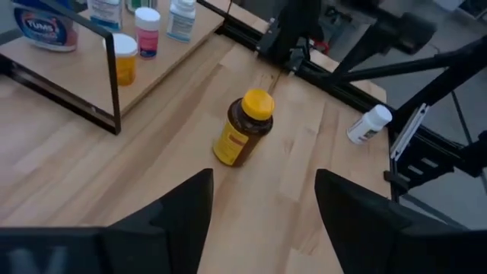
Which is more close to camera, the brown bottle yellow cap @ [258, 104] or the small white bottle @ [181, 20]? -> The brown bottle yellow cap, I think.
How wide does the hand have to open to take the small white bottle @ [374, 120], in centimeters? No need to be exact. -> 5 cm wide.
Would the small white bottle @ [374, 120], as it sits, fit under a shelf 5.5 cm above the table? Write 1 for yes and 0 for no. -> 0
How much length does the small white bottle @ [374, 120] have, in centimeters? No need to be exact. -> It comes to about 10 cm.
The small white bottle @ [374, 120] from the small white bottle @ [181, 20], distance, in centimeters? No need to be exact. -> That's roughly 45 cm.
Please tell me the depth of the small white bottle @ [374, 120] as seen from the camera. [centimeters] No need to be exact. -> Estimated at 53 cm.
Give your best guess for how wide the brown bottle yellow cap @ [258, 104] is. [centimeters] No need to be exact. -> 4 cm, roughly.
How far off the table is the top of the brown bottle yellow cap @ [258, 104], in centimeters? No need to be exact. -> Its top is 14 cm up.
